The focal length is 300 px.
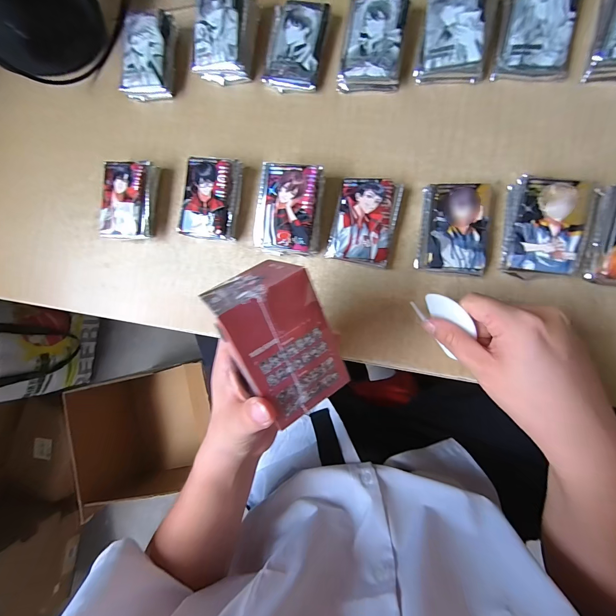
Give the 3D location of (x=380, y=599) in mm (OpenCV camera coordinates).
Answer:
(58, 236, 251)

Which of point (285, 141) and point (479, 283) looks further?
point (285, 141)

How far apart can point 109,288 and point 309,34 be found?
1.232 feet

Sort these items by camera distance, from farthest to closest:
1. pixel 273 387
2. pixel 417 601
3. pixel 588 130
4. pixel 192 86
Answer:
pixel 192 86 → pixel 588 130 → pixel 417 601 → pixel 273 387

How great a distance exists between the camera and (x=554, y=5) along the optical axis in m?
0.29

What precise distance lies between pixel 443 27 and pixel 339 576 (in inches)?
21.31

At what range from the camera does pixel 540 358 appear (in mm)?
221

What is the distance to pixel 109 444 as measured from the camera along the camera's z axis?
2.582 ft

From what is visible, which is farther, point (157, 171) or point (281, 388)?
point (157, 171)

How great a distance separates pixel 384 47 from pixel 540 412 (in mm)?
368

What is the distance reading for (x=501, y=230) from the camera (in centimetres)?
31.2

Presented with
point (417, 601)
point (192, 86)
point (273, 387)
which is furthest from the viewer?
point (192, 86)

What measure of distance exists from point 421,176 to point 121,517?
52.86 inches

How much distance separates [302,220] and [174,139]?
213 mm

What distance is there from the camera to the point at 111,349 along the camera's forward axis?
3.335 feet

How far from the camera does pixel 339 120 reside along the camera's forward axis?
1.115 ft

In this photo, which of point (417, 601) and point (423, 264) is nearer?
point (417, 601)

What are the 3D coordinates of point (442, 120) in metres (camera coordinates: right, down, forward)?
(0.144, -0.203, 0.326)

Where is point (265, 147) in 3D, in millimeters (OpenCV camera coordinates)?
(-52, -193, 353)

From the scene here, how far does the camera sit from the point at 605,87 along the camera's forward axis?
0.983ft

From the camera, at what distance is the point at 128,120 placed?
14.78 inches

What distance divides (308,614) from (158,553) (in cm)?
17.2

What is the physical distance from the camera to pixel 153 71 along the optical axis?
0.34 m
